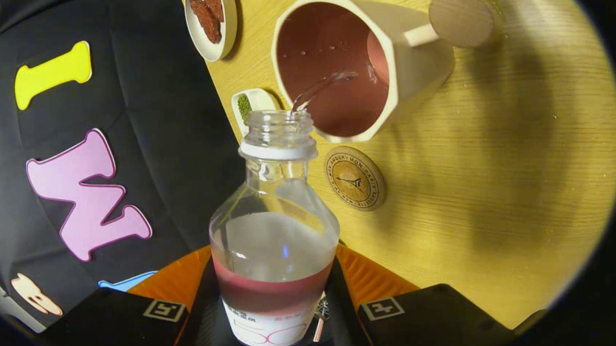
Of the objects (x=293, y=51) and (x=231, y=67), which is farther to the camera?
(x=231, y=67)

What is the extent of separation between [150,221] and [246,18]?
0.59m

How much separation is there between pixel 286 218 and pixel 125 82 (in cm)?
68.3

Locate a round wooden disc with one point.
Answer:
(460, 18)

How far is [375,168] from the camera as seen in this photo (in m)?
0.27

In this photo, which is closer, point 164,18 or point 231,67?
point 231,67

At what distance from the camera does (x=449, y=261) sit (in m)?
0.24

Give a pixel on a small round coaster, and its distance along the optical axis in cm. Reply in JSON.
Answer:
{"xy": [355, 178], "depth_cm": 30.0}

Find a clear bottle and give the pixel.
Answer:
(274, 227)

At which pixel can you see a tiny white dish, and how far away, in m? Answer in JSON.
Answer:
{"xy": [256, 101], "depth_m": 0.368}

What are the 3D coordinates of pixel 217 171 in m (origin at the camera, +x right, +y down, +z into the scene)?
(-0.243, 0.000, 0.624)

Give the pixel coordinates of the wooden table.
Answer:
[499,168]

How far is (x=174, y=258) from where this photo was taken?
564mm

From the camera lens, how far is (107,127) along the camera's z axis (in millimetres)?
459

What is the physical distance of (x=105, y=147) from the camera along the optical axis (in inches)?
18.12

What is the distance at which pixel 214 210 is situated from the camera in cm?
62.1

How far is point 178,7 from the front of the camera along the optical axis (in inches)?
20.63

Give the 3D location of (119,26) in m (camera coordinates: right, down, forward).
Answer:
(-0.567, -0.507, 0.430)

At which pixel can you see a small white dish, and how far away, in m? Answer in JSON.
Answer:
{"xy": [211, 15], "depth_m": 0.313}

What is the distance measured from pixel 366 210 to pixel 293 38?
256 millimetres

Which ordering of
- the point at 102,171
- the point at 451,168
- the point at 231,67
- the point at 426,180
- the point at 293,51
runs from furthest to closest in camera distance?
1. the point at 102,171
2. the point at 231,67
3. the point at 426,180
4. the point at 451,168
5. the point at 293,51

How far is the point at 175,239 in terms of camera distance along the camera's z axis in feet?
1.86

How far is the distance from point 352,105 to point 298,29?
2.79 inches
